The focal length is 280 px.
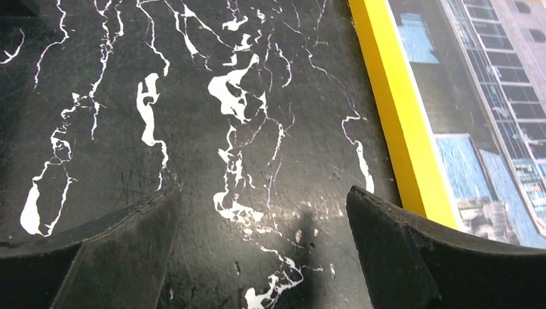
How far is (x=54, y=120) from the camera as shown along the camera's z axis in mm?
162

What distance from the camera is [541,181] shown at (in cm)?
20.9

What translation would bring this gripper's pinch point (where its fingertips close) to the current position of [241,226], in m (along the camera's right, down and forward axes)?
(-0.013, 0.023, 0.014)

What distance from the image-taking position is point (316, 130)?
0.647ft

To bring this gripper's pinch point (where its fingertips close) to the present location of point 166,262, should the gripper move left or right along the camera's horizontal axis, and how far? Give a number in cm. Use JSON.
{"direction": "left", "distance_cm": 4.5}

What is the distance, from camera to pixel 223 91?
0.632 feet

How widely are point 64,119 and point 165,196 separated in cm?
9.3

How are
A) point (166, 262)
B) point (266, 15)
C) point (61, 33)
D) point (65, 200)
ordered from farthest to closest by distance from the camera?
point (266, 15) → point (61, 33) → point (65, 200) → point (166, 262)

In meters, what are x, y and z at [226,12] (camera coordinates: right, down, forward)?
(-0.033, -0.114, 0.218)

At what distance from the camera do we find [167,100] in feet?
0.596

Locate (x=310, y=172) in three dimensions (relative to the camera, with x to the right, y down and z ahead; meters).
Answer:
(0.028, 0.010, 0.185)

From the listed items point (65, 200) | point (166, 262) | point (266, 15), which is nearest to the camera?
point (166, 262)

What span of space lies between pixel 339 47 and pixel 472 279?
208mm

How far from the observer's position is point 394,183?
19.6cm

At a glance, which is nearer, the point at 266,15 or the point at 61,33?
the point at 61,33

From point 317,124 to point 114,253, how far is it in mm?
151

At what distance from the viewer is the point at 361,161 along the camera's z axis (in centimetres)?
19.6

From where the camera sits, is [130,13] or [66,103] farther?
[130,13]

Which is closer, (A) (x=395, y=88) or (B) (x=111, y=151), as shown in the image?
(B) (x=111, y=151)

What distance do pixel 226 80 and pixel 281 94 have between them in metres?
0.040

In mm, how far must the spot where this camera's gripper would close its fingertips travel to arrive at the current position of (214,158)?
44

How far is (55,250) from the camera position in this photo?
0.063 metres

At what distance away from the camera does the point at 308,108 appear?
0.202m

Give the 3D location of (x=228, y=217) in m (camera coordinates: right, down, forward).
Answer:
(-0.023, 0.035, 0.164)

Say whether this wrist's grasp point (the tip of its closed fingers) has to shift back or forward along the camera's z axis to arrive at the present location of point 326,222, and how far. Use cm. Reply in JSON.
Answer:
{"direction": "forward", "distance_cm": 2.6}

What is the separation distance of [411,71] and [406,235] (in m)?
0.179
